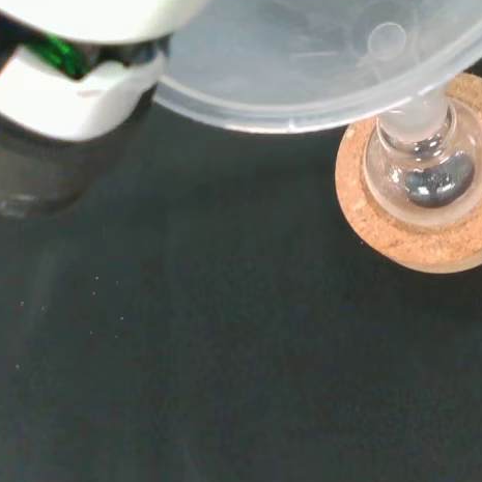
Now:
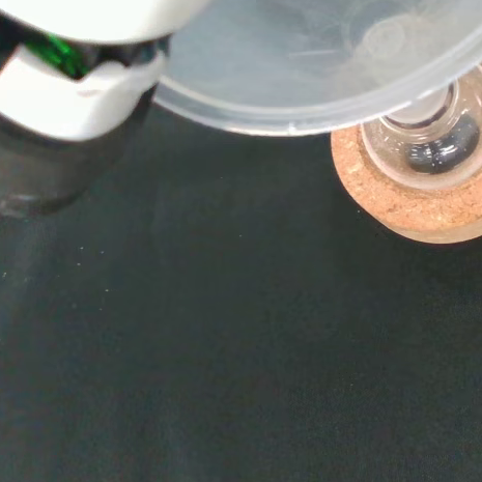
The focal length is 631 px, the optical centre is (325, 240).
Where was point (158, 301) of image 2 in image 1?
[171, 327]
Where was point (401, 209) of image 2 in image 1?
[403, 244]
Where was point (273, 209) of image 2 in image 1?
[280, 240]
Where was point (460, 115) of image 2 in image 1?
[456, 154]
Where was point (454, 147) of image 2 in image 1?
[451, 185]
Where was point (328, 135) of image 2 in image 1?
[331, 169]
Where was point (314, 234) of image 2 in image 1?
[320, 264]
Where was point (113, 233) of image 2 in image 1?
[126, 263]
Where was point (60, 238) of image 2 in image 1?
[75, 268]
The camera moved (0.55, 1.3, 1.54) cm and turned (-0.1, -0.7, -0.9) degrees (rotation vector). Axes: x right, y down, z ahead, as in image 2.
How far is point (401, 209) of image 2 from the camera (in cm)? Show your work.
Match in image 1: (403, 244)
Lens distortion: small
Corrected for the turn = (403, 244) rotated by (0.1, 0.7, 0.9) degrees = (411, 244)
Disparity in y = 244 - 209 = 35 px
Pixels from centre = 244 - 240 = 4 px
Depth = (focal length · move down - pixels from centre · move ahead) / disparity = (631 · 1.3 - 4 · 1.54) / 35 = (820.3 - 6.16) / 35 = 814.14 / 35 = 23.3 cm
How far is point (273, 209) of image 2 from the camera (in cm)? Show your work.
Match in image 1: (280, 240)
Lens distortion: small
Corrected for the turn = (280, 240) rotated by (0.1, 0.7, 0.9) degrees = (288, 238)
Disparity in y = 238 - 209 = 29 px
Pixels from centre = 238 - 240 = -2 px
Depth = (focal length · move down - pixels from centre · move ahead) / disparity = (631 · 1.3 - (-2) · 1.54) / 29 = (820.3 - (-3.08)) / 29 = 823.38 / 29 = 28.4 cm
